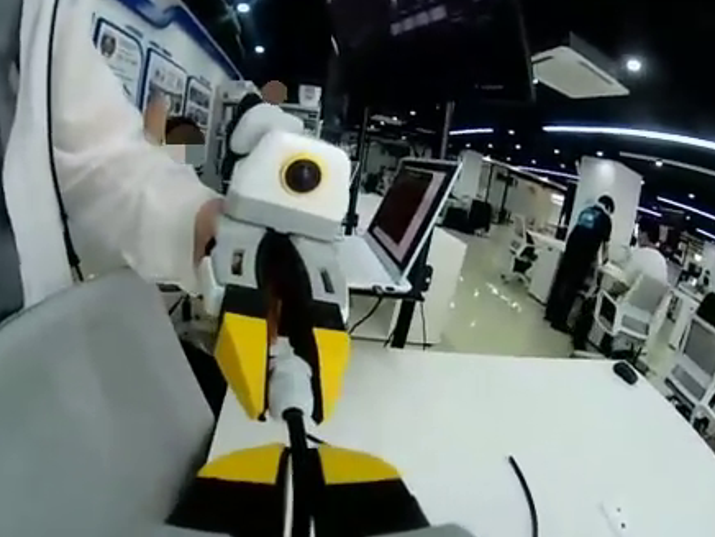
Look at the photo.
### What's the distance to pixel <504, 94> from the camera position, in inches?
About 17.9 inches from the camera.

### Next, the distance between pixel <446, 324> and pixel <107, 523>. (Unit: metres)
Somewhere around 2.816 metres.

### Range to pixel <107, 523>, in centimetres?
Roughly 18.2 centimetres.

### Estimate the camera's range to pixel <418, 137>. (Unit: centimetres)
The depth is 456.9 centimetres.

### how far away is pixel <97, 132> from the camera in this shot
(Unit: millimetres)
It's 253 millimetres away.

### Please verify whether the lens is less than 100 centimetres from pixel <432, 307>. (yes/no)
No

